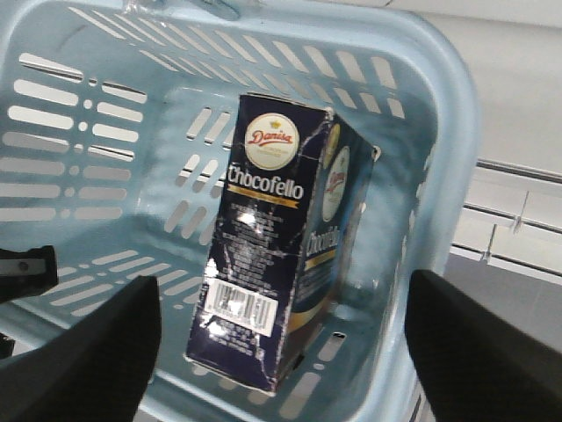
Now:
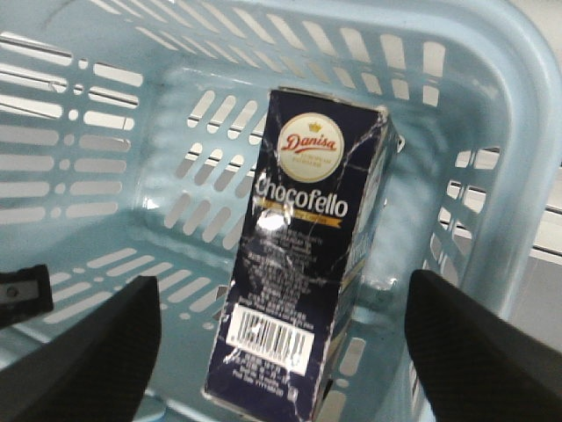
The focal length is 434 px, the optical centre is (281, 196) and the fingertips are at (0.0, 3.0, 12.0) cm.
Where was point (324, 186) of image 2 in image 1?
[283, 173]
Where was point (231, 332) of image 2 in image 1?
[208, 302]
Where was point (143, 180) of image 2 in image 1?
[146, 188]
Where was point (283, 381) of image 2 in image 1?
[252, 342]
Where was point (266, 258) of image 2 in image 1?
[237, 236]
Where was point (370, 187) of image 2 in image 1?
[331, 180]
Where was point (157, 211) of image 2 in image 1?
[158, 216]
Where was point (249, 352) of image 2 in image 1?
[224, 318]
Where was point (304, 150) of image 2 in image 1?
[266, 143]
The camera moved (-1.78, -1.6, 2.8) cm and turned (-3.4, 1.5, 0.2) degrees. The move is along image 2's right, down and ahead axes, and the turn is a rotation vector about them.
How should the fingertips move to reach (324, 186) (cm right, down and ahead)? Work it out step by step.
Match in image 1: (283, 173)
Lens distortion: small
With the camera's turn undone = (283, 173) rotated by (3.4, -1.5, -0.2) degrees = (271, 147)
Shift in x = 271 - 324 = -53 px
Pixels from centre = 271 - 281 = -10 px
Depth = (focal length * move right - pixels from centre * move ahead) / shift = (434 * (-1.78) - (-10) * 2.8) / (-53) = (-772.52 - (-28)) / (-53) = -744.52 / (-53) = 14.0 cm
Right of the camera = (x - centre x) * depth / focal length = (324 - 281) * 14.0 / 434 = 1.4 cm
Down from the camera = (y - centre y) * depth / focal length = (186 - 196) * 14.0 / 434 = -0.3 cm
From the fingertips = (right, down, depth) - fingertips = (1.4, -0.3, 14.0) - (0.0, 3.0, 12.0) = (1.4, -3.3, 2.0) cm
If I closed now, would that point be between the fingertips? no
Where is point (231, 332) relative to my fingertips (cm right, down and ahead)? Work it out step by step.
Match in image 1: (208, 302)
Lens distortion: small
With the camera's turn undone = (208, 302) rotated by (3.4, -1.5, -0.2) degrees = (198, 276)
Shift in y = 276 - 332 = -56 px
Pixels from centre = 276 - 196 = 80 px
Depth = (focal length * move down - pixels from centre * move ahead) / shift = (434 * (-1.6) - 80 * 2.8) / (-56) = (-694.4 - 224) / (-56) = -918.4 / (-56) = 16.4 cm
Right of the camera = (x - centre x) * depth / focal length = (231 - 281) * 16.4 / 434 = -1.9 cm
Down from the camera = (y - centre y) * depth / focal length = (332 - 196) * 16.4 / 434 = 5.1 cm
From the fingertips = (right, down, depth) - fingertips = (-1.9, 5.1, 16.4) - (0.0, 3.0, 12.0) = (-1.9, 2.1, 4.4) cm
If I closed now, would that point be between the fingertips? no
